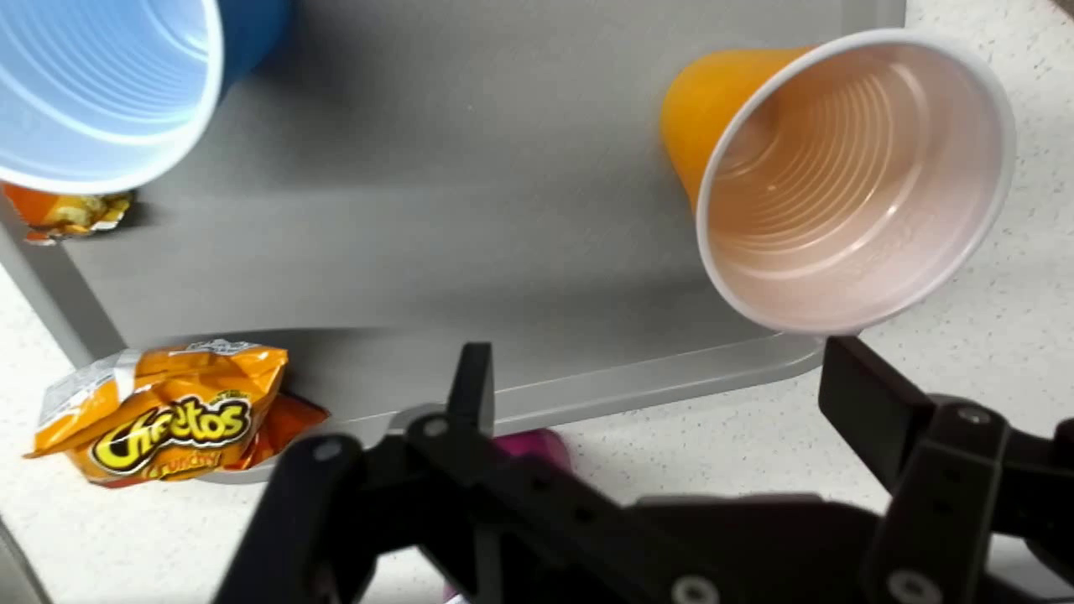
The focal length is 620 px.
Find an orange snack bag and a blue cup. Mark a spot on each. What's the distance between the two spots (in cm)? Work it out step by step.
Orange snack bag: pixel (154, 413), depth ≈ 26.2 cm
Blue cup: pixel (121, 68), depth ≈ 20.1 cm
Offset in the image plane ≈ 12.7 cm
Depth offset = 26.2 - 20.1 = 6.1 cm
Straight-line distance = √(offset in the image plane² + depth offset²) = √(12.7² + 6.1²) = 14.1 cm
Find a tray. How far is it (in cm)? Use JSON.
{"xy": [419, 202], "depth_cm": 28.9}
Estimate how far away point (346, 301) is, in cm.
31.2
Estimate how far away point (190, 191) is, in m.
0.282
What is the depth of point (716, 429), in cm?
36.3
